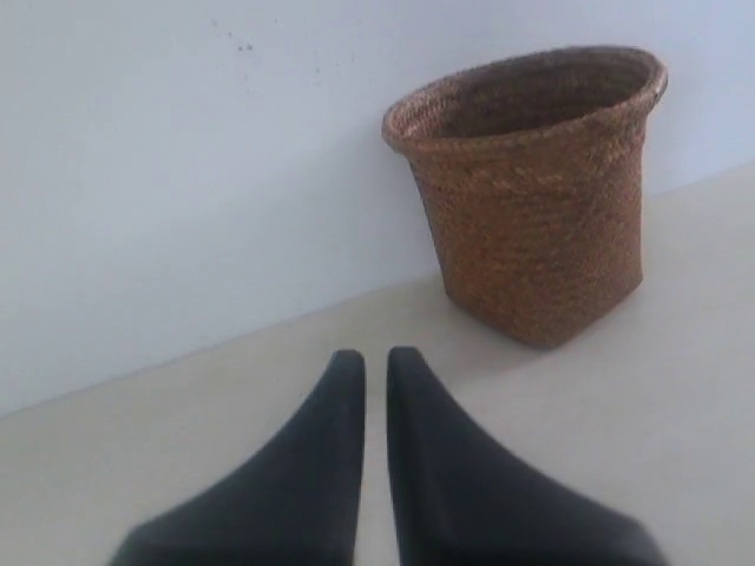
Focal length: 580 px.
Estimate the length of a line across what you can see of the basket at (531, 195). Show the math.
Actual span ≈ 30.2 cm
Edge pixels: (507, 59), (609, 310)
Span in pixels = √((609 − 507)² + (310 − 59)²) = 271 px
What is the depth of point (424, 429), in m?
0.077
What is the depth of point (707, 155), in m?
0.780
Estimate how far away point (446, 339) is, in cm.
62.4
